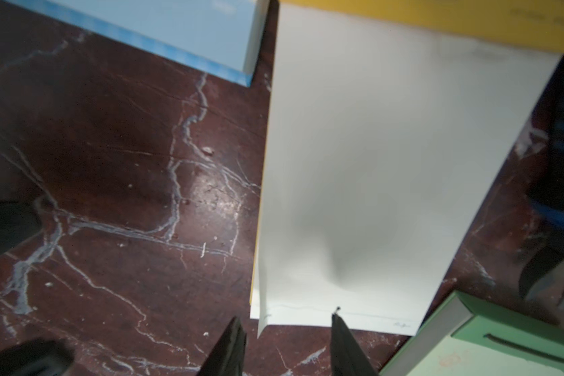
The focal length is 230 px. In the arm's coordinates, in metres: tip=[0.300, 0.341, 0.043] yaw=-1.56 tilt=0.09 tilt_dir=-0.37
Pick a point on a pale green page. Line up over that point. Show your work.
Pale green page: pixel (465, 373)
Going straight down, the gripper lands at: (286, 291)
Gap right in the picture: about 0.108 m
Gap up in the picture: about -0.059 m
Picture right, in the arm's axes = (cos(yaw), sin(yaw)) = (cos(-1.56), sin(-1.56)) = (0.011, -1.000)
Picture up, in the arm's axes = (-sin(yaw), cos(yaw)) = (1.000, 0.011)
Move = gap right * picture right + gap up * picture up = 0.108 * (0.011, -1.000) + (-0.059) * (1.000, 0.011) = (-0.058, -0.109) m
New position = tip + move = (0.300, 0.341) + (-0.058, -0.109) = (0.242, 0.232) m
Distance to move = sqrt((-0.058)^2 + (-0.109)^2) = 0.123 m
Lined up already (within 0.02 m)? 0.123 >= 0.02, so no
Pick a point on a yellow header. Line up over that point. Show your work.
Yellow header: pixel (546, 25)
Going straight down, the gripper lands at: (286, 291)
Gap right in the picture: about 0.076 m
Gap up in the picture: about 0.102 m
Picture right, in the arm's axes = (cos(yaw), sin(yaw)) = (cos(-1.56), sin(-1.56)) = (0.011, -1.000)
Picture up, in the arm's axes = (-sin(yaw), cos(yaw)) = (1.000, 0.011)
Move = gap right * picture right + gap up * picture up = 0.076 * (0.011, -1.000) + 0.102 * (1.000, 0.011) = (0.103, -0.075) m
New position = tip + move = (0.300, 0.341) + (0.103, -0.075) = (0.403, 0.266) m
Distance to move = sqrt(0.103^2 + (-0.075)^2) = 0.127 m
Lined up already (within 0.02 m)? 0.127 >= 0.02, so no
